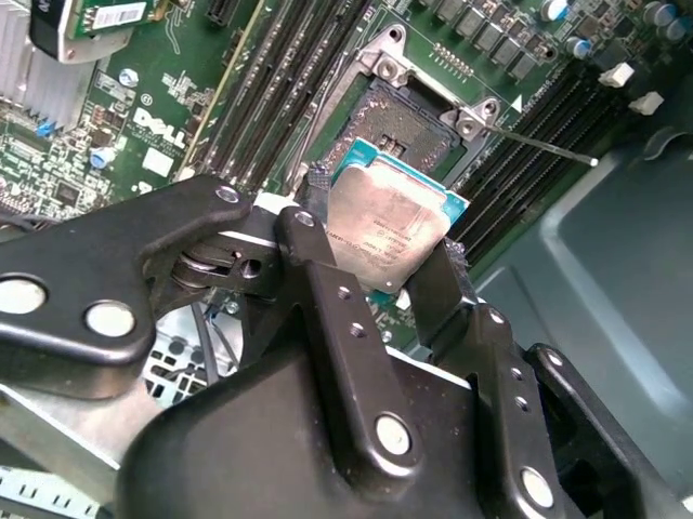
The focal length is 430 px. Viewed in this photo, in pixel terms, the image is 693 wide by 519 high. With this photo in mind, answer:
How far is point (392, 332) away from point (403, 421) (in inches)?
8.69

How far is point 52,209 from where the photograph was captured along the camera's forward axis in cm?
23.8

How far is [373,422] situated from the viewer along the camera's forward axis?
0.198ft

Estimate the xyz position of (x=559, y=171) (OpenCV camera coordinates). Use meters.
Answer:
(0.109, -0.044, 0.216)

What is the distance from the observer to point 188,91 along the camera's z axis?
20.2 cm

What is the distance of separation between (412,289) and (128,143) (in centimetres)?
16.3

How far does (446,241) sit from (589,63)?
10.6 cm

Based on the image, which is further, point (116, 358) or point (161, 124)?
point (161, 124)

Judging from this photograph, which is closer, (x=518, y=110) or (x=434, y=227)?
(x=434, y=227)

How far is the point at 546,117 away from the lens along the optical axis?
0.20m

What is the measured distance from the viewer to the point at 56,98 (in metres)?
0.19

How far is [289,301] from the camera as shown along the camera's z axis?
0.09m

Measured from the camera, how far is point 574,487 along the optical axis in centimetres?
9.3

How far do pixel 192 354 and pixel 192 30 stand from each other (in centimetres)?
21.4

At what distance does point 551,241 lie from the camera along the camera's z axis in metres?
0.22

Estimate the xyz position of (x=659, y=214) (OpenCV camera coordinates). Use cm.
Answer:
(13.0, -1.8, 17.6)

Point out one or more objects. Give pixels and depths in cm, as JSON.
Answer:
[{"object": "socket", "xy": [417, 114], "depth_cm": 20.1}, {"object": "cpu", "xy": [389, 225], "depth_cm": 14.4}]

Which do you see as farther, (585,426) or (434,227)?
(434,227)
